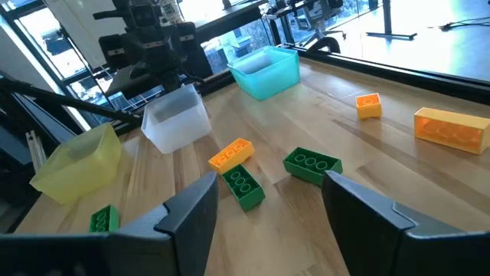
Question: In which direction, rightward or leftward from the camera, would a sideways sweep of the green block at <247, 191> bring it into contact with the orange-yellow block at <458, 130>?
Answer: Rightward.

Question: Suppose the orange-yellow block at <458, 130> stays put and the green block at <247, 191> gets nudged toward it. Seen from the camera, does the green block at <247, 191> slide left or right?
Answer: Right.

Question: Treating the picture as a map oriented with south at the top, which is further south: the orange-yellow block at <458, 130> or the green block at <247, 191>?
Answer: The orange-yellow block.

